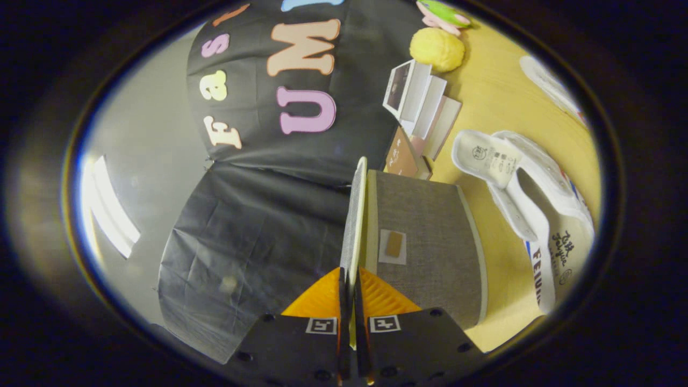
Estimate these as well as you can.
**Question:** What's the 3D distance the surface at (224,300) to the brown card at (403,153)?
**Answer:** around 116.3 cm

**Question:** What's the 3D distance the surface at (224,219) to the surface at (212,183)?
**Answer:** around 45.9 cm

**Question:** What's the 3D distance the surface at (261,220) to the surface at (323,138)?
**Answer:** around 66.4 cm

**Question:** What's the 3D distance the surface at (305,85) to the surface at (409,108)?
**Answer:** around 64.2 cm

